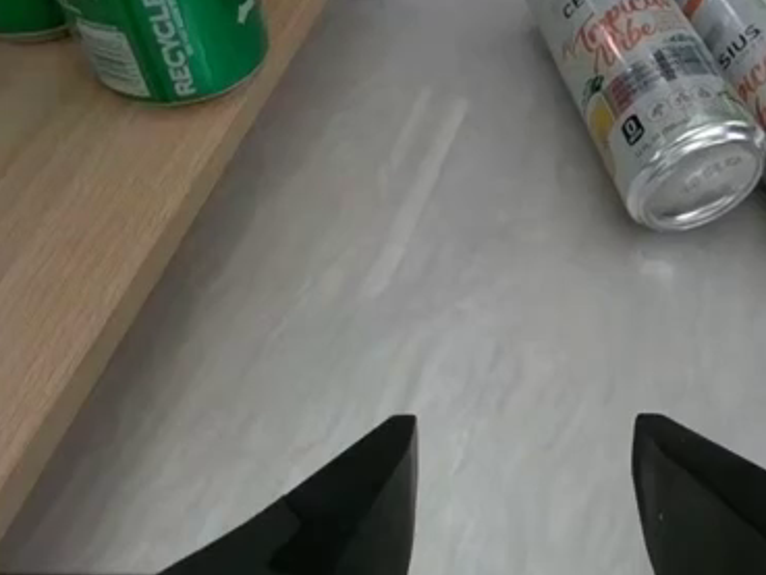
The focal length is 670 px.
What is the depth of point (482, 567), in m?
0.21
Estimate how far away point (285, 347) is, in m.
0.25
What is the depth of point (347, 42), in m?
0.34
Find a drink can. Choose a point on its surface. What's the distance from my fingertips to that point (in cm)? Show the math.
Where the fingertips would meet: at (523, 441), depth ≈ 11.0 cm
Drink can: at (677, 138), depth ≈ 24.3 cm
Ahead = object depth − fingertip depth = 24.3 − 11.0 = 13.3 cm
Right of the fingertips ≈ 6.9 cm
Down from the fingertips ≈ -8.6 cm
Distance = √(ahead² + right² + down²) = √(13.3² + 6.9² + (-8.6)²) = 17.3 cm
